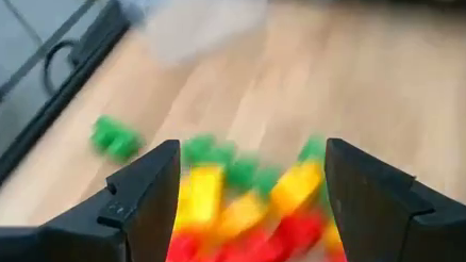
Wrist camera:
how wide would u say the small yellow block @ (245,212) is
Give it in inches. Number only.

1.3

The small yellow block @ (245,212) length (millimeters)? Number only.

60

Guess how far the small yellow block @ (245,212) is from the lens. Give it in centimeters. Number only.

36.7

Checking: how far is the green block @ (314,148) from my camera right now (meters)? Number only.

0.421

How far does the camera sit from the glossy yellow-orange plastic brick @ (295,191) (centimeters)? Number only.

34.6

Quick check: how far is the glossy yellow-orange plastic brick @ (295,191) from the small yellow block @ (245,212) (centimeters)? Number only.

5.9

